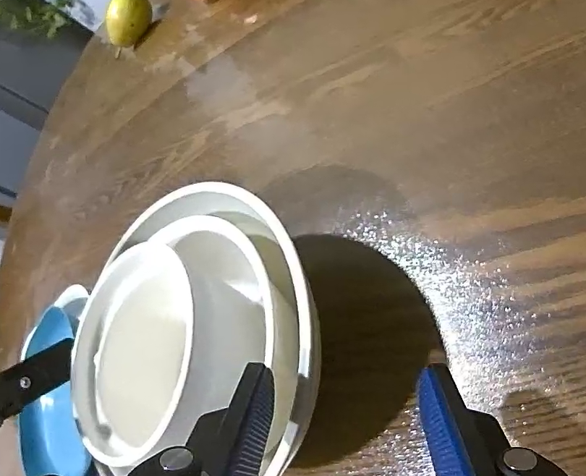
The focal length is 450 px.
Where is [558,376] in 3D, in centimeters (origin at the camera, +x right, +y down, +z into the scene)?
(8.8, 4.6, 12.4)

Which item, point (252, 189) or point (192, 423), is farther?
point (252, 189)

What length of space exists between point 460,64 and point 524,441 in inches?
6.52

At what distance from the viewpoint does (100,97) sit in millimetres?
466

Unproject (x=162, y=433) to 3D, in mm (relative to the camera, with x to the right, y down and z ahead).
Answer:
(-40, 57, 119)

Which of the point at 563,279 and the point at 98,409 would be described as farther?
the point at 98,409

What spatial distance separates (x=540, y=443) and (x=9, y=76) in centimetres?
140.6

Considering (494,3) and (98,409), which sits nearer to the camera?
(98,409)

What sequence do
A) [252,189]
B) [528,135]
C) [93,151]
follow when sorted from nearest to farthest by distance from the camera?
1. [528,135]
2. [252,189]
3. [93,151]

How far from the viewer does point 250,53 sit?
0.298m

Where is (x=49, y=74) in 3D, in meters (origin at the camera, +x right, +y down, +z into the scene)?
(-0.762, -0.507, 1.170)

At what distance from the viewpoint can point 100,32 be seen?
0.606 m

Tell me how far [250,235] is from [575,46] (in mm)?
161

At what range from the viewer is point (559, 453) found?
11.5 centimetres

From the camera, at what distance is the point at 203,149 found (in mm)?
288

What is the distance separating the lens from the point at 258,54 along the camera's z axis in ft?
0.953

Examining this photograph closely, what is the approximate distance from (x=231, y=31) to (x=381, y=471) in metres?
0.320

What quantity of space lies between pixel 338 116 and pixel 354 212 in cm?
5.7

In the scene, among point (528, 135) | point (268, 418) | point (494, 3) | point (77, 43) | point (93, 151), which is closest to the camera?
point (268, 418)

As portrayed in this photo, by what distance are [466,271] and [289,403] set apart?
8.3 centimetres

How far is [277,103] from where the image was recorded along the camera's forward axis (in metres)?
0.257

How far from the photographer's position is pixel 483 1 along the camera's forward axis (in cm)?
19.3

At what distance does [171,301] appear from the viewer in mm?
157
